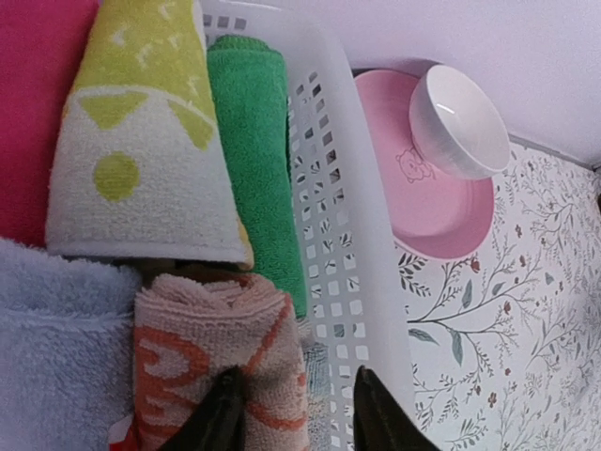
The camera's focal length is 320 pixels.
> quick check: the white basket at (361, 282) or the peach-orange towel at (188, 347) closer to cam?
peach-orange towel
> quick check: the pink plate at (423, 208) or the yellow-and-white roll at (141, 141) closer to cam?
yellow-and-white roll
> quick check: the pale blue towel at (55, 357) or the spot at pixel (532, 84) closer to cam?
pale blue towel at (55, 357)
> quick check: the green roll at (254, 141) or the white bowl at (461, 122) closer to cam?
green roll
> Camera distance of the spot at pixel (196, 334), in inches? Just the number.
2.9
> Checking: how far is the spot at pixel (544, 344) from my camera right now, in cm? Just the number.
31.7
